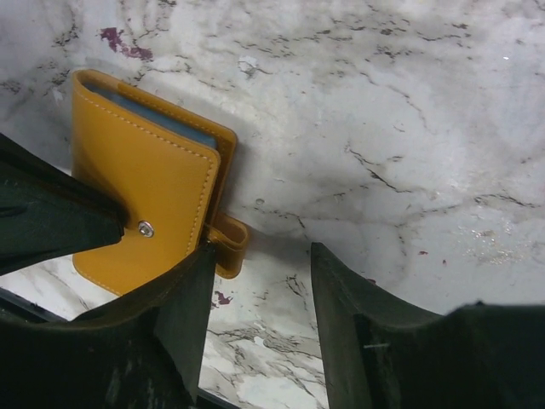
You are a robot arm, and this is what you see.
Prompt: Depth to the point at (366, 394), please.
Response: Somewhere near 65 mm.

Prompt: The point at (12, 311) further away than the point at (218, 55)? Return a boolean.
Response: true

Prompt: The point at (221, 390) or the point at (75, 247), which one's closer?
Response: The point at (75, 247), I think.

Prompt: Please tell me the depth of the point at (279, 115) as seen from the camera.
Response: That's 130 mm.

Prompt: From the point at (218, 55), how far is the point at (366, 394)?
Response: Best guess: 120 mm.

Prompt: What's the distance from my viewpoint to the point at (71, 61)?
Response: Somewhere near 149 mm.

